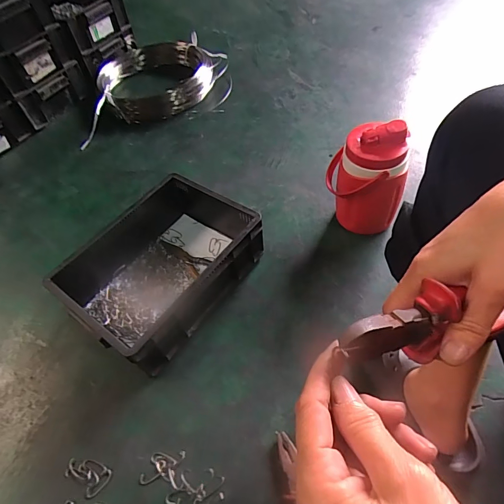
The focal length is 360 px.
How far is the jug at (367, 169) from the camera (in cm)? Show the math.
Endpoints: (368, 122), (368, 235)
Actual size ≈ 22.3 cm
Size in the image = 235 - 122 = 113 px
Distance from the camera = focal length · actual size / size in the image = 360 · 22.3 / 113 = 71.0 cm
